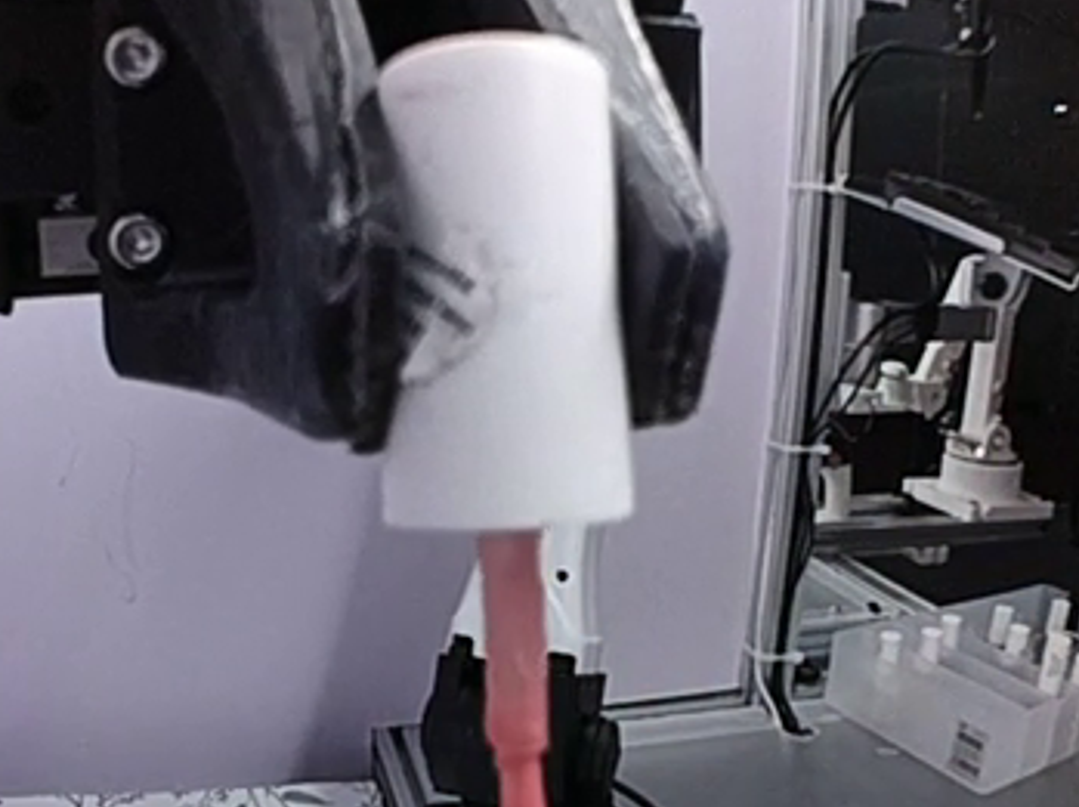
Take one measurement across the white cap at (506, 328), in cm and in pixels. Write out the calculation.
True span ≈ 3.0 cm
Edges: (505, 35), (508, 529)
Span in pixels = sqrt((508 - 505)^2 + (529 - 35)^2) = 494 px
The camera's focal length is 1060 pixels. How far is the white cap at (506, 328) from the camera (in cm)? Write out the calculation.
Distance = focal length * true span / span in pixels = 1060 * 3.0 / 494 = 6.4 cm
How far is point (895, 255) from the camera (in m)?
0.706
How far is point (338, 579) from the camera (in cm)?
67.3
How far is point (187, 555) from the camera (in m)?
0.640
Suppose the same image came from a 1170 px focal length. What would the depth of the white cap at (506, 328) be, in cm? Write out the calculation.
Distance = focal length * true span / span in pixels = 1170 * 3.0 / 494 = 7.1 cm
